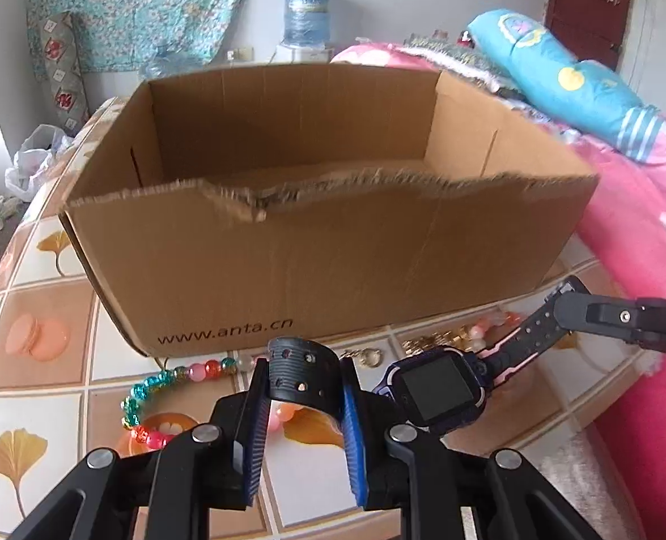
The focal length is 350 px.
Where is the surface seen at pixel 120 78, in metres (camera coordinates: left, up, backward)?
(1.158, 1.097, -1.469)

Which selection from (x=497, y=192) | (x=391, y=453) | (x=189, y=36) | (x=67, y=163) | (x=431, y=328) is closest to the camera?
(x=391, y=453)

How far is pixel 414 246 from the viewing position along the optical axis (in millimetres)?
171

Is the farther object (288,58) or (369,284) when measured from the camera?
(288,58)

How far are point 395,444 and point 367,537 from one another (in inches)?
4.06

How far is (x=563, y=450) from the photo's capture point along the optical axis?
0.163m

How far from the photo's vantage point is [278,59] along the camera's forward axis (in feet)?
5.687

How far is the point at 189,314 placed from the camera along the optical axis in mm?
164

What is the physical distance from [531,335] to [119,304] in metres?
0.199

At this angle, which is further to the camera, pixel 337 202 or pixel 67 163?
pixel 67 163

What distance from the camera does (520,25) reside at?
56.2cm

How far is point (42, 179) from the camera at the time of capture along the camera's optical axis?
104.4cm

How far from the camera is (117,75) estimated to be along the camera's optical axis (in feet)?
4.733

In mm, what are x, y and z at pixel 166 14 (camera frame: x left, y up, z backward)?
(849, 1397, -1338)

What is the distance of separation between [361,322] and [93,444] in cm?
17.5

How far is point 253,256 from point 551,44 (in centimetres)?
80.5

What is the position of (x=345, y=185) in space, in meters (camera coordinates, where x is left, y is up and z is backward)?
(-0.005, 0.032, -0.131)

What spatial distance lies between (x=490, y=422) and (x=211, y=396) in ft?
0.531

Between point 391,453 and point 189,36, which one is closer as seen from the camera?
point 391,453

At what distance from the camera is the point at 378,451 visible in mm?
74

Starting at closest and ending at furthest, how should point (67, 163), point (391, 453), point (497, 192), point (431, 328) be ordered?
1. point (391, 453)
2. point (497, 192)
3. point (431, 328)
4. point (67, 163)

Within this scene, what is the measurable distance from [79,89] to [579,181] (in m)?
2.054

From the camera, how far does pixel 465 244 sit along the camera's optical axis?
181 mm
